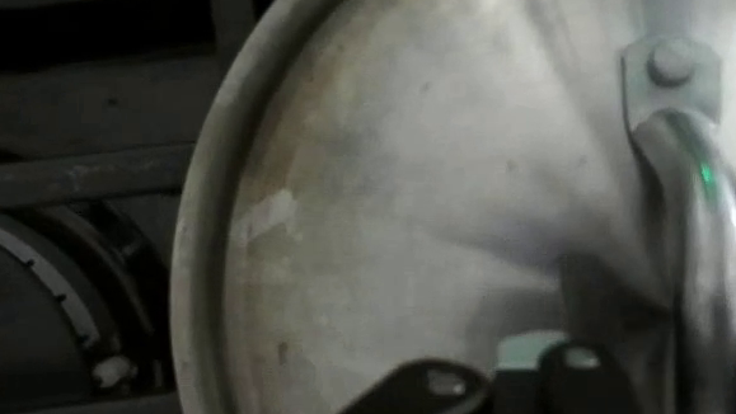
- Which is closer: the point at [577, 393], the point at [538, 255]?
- The point at [577, 393].
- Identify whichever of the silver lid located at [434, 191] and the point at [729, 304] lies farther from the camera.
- The silver lid located at [434, 191].
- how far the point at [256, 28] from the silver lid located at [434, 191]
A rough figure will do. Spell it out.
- Five centimetres.
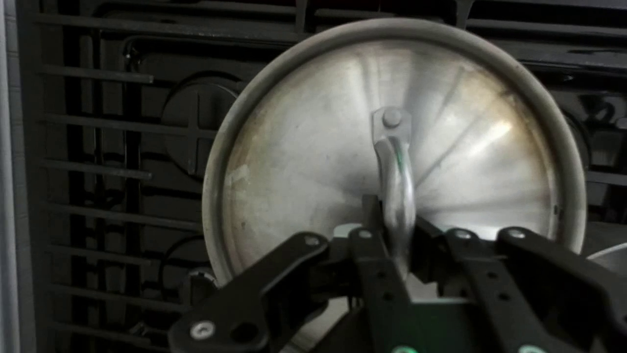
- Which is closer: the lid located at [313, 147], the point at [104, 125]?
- The lid located at [313, 147].
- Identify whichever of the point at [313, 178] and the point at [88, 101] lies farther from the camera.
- The point at [88, 101].
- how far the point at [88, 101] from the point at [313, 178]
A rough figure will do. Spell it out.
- Thirty-five centimetres.
